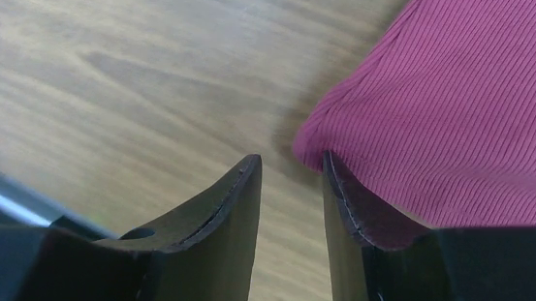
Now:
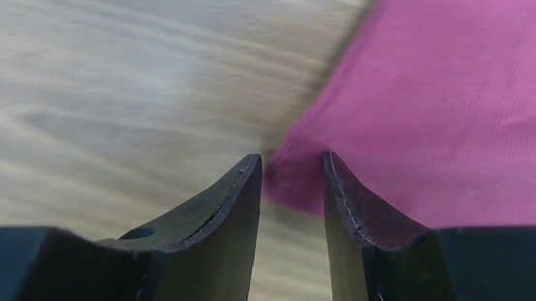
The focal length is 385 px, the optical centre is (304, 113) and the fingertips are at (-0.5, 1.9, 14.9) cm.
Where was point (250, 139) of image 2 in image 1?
[289, 101]
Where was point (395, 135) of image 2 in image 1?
[443, 115]
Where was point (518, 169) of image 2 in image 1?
out of view
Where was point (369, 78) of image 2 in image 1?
[419, 49]
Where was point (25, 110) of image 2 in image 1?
[87, 51]
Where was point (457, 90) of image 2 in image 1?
[527, 73]
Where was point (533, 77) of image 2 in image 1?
out of view
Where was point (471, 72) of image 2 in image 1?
out of view
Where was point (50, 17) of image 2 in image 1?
out of view
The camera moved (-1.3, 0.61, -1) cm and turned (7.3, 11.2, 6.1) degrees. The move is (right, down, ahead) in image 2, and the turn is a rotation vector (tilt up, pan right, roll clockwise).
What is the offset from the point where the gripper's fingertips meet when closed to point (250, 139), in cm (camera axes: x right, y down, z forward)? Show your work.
Match in image 1: (289, 101)
Lens distortion: small
Without the rotation = (289, 101) rotated by (-7.3, -11.2, -6.1) degrees = (213, 156)
Disparity in x = 213 - 250 = -37 px
Pixels from centre = 213 - 304 = -91 px
Depth = (focal length * move right - pixels from centre * move ahead) / disparity = (385 * (-1.3) - (-91) * (-1)) / (-37) = (-500.5 - 91) / (-37) = -591.5 / (-37) = 16.0 cm
Right of the camera = (x - centre x) * depth / focal length = (250 - 304) * 16.0 / 385 = -2.2 cm
Down from the camera = (y - centre y) * depth / focal length = (139 - 113) * 16.0 / 385 = 1.1 cm
Offset = (right, down, depth) - fingertips = (-2.2, 1.1, 16.0) - (-0.5, 1.9, 14.9) = (-1.7, -0.8, 1.1) cm
Between the fingers? maybe
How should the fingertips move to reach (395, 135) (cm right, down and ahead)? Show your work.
Match in image 1: (443, 115)
Lens distortion: small
Without the rotation = (443, 115) rotated by (-7.3, -11.2, -6.1) degrees = (365, 153)
Disparity in x = 365 - 395 = -30 px
Pixels from centre = 365 - 304 = 61 px
Depth = (focal length * move right - pixels from centre * move ahead) / disparity = (385 * (-1.3) - 61 * (-1)) / (-30) = (-500.5 - (-61)) / (-30) = -439.5 / (-30) = 14.7 cm
Right of the camera = (x - centre x) * depth / focal length = (395 - 304) * 14.7 / 385 = 3.5 cm
Down from the camera = (y - centre y) * depth / focal length = (135 - 113) * 14.7 / 385 = 0.8 cm
Offset = (right, down, depth) - fingertips = (3.5, 0.8, 14.7) - (-0.5, 1.9, 14.9) = (4.0, -1.1, -0.2) cm
Between the fingers? maybe
